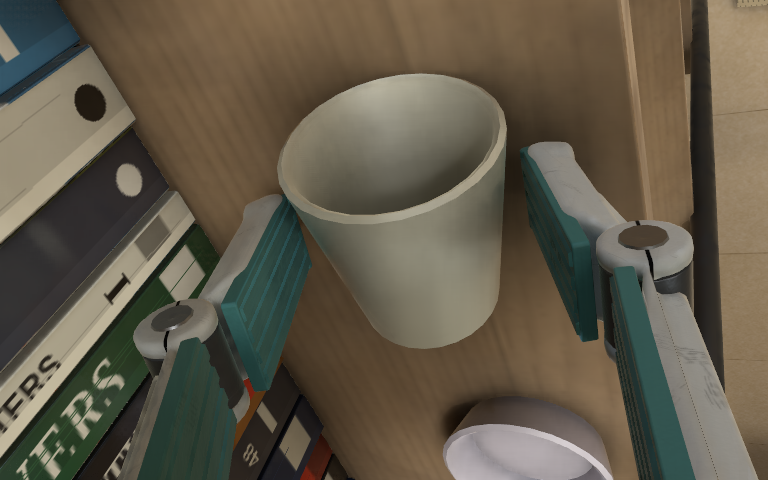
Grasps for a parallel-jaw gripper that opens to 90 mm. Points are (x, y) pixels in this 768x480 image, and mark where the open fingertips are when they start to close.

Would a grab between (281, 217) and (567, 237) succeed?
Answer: Yes

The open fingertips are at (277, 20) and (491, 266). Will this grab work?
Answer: No

